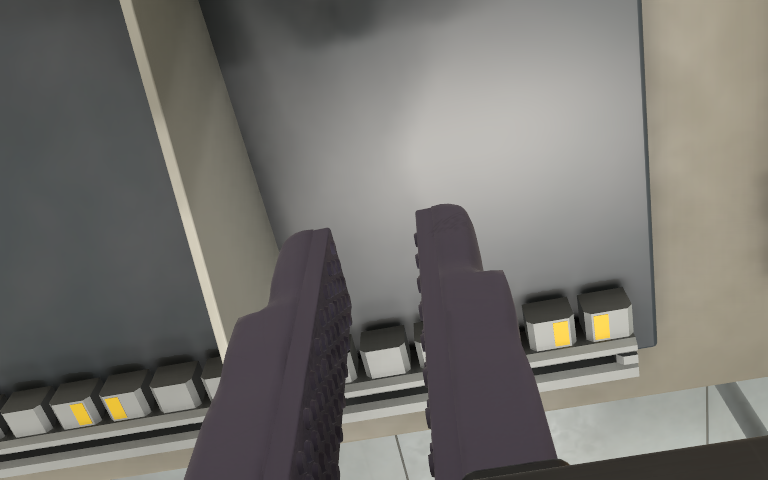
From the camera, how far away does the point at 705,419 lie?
4.628ft

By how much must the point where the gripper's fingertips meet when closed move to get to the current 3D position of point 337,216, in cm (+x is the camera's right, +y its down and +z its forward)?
(-1.6, -1.2, 9.6)

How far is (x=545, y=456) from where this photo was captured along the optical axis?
82 mm

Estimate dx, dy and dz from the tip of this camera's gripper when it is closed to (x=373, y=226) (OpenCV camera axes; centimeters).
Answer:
(-0.3, -0.9, 9.7)

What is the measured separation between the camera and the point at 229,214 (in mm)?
211

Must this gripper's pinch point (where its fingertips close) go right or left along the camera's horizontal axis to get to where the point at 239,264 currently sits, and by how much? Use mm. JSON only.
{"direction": "left", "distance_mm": 42}

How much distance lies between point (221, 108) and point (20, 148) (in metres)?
0.07

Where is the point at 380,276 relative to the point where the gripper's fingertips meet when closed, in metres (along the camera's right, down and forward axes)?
(-0.001, 0.009, 0.107)

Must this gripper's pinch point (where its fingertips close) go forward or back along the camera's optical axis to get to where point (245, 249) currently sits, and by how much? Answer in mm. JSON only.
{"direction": "forward", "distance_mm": 67}

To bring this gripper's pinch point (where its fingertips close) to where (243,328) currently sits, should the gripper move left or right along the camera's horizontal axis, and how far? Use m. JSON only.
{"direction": "left", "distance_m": 0.023}

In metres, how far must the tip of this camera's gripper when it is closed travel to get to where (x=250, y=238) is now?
0.08

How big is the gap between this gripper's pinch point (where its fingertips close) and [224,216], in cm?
7.1

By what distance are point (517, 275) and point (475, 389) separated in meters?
0.17

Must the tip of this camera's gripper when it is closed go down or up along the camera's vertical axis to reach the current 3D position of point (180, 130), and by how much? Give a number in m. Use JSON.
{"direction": "up", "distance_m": 0.032}

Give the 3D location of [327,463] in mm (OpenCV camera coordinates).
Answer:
(-8, 33, 106)

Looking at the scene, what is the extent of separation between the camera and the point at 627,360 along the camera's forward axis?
0.841 ft

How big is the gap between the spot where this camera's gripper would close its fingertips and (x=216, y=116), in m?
0.09

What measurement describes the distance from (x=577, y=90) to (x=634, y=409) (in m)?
1.30

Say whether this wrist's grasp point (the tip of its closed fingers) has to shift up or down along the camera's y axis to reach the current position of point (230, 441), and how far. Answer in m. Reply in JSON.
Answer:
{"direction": "down", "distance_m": 0.022}

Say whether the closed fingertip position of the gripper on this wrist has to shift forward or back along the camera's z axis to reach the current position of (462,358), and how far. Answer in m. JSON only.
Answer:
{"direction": "back", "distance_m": 0.053}
